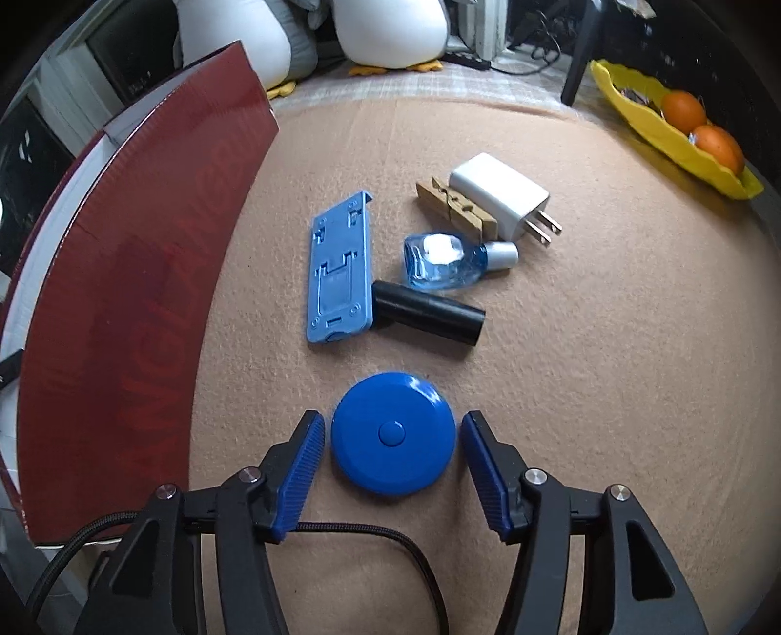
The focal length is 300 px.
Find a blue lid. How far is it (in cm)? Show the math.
Position in the image: (391, 428)
Endpoints: (335, 411), (451, 456)
Size in the image = sqrt((451 - 335)**2 + (456 - 411)**2) = 124 px
Physical size ~ 4.9 cm
Distance = focal length * physical size / size in the image = 300 * 4.9 / 124 = 11.9 cm
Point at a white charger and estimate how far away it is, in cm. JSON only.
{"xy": [513, 199], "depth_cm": 13.0}
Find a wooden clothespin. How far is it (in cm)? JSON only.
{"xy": [467, 217], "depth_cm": 13.0}
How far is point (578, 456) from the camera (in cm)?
11.1
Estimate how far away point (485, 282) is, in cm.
14.2
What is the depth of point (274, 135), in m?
0.203
